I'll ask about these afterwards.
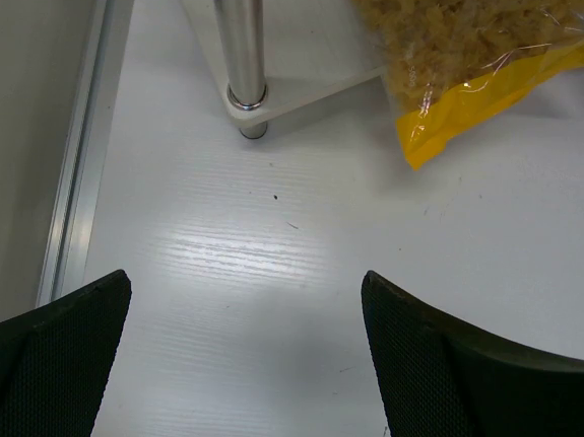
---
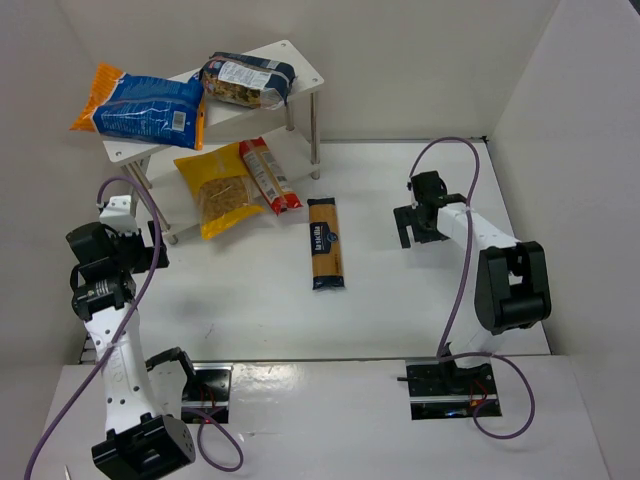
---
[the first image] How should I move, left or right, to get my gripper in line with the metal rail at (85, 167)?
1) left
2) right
1
